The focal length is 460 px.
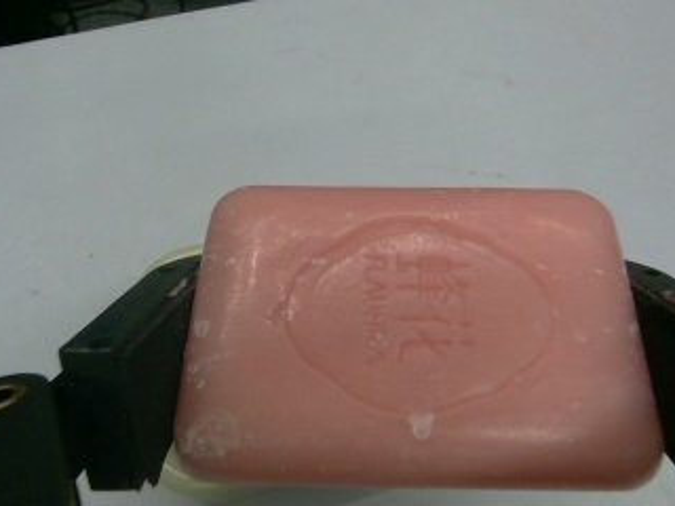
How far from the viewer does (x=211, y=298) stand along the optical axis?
0.253ft

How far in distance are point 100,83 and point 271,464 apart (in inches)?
10.27

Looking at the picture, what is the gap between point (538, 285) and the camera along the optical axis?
0.075 meters

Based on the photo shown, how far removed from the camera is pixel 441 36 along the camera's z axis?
0.910 feet

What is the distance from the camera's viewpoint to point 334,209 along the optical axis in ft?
0.265

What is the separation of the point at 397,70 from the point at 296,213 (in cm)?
21.2

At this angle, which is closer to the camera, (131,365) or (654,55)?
(131,365)

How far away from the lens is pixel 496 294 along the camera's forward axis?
0.074m

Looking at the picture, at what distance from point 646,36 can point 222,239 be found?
0.319 metres

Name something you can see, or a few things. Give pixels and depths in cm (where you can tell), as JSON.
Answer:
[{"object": "pink soap bar", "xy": [414, 338], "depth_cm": 7.2}, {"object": "cream soap dish", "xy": [184, 469]}]

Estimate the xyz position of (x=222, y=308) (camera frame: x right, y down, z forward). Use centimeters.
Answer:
(-1.9, 0.9, 7.6)

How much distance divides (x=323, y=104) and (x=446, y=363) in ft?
0.675

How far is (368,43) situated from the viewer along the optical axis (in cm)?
27.5

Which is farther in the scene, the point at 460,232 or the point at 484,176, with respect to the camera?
the point at 484,176

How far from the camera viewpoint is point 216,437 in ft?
0.225

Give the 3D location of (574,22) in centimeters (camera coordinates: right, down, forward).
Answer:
(15.2, -14.8, 28.4)

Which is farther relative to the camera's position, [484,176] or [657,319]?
[484,176]

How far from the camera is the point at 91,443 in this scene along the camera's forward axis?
6.6 cm
